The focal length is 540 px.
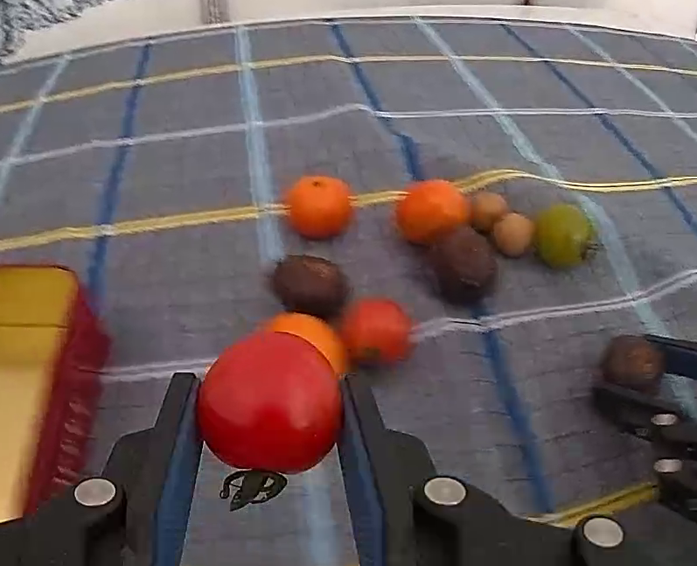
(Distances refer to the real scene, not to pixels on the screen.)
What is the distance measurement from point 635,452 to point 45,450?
0.26 m

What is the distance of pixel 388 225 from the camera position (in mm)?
328

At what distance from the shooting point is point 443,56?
1.672 feet

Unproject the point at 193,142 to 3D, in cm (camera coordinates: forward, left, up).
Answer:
(38.9, 11.7, 10.7)

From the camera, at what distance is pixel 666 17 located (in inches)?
33.05

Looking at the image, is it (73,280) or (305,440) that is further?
(73,280)

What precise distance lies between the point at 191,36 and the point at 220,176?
0.29 m

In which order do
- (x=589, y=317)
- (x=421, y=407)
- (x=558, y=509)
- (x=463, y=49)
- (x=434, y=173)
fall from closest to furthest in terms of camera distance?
(x=558, y=509) < (x=421, y=407) < (x=589, y=317) < (x=434, y=173) < (x=463, y=49)

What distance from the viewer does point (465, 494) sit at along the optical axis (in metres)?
0.08

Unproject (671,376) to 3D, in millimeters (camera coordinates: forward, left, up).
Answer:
(256, -179, -53)

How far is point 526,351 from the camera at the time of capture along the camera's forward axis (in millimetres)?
267

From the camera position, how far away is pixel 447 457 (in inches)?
8.85

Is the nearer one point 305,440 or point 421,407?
point 305,440

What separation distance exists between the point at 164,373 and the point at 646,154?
41.0 cm

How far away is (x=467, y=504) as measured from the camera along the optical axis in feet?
0.25

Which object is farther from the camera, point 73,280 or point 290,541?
point 73,280

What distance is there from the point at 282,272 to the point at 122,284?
0.10m

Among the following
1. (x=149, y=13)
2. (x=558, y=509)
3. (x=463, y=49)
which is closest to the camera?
(x=558, y=509)

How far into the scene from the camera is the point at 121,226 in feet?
1.06

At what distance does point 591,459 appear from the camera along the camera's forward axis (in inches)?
8.88

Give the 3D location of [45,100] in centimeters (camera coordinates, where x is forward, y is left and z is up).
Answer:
(44.7, 29.4, 18.0)

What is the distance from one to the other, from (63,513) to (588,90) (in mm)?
549

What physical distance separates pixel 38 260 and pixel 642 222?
0.41 metres
